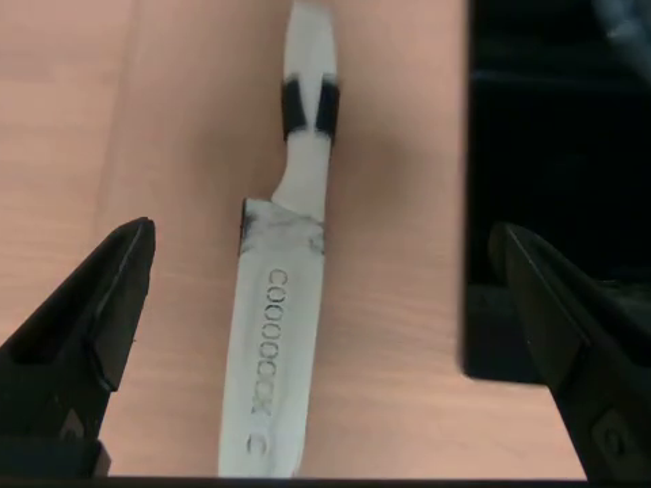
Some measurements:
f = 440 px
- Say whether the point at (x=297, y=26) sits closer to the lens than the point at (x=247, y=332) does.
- No
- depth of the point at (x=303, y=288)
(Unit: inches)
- 9.9 inches
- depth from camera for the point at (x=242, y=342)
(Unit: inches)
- 9.7 inches
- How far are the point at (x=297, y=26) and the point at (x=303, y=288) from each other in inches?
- 6.8 inches
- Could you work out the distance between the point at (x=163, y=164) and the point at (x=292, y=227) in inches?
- 3.7 inches
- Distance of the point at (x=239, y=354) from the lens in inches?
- 9.6 inches
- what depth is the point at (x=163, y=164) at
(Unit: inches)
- 10.8 inches
